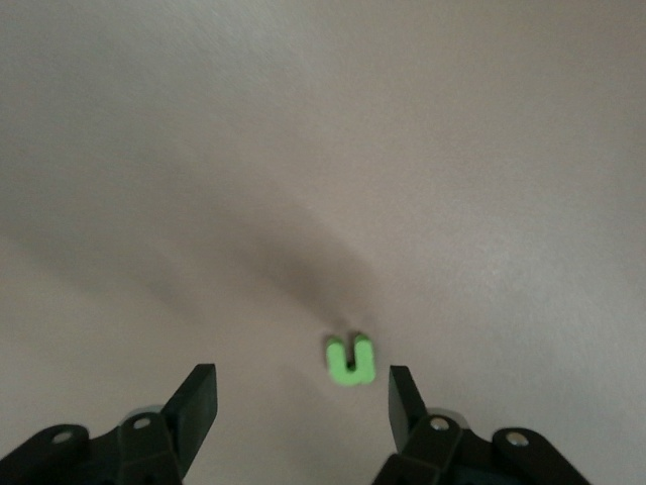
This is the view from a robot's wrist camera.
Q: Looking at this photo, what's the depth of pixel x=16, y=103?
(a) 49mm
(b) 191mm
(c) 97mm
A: b
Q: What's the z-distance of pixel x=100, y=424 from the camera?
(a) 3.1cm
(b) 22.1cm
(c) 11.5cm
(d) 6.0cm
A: b
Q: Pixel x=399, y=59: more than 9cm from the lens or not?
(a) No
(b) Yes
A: b
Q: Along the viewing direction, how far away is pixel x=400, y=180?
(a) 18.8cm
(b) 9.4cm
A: a
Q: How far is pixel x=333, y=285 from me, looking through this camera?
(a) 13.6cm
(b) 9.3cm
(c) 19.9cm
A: c
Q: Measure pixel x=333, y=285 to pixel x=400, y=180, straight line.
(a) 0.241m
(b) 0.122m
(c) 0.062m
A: c
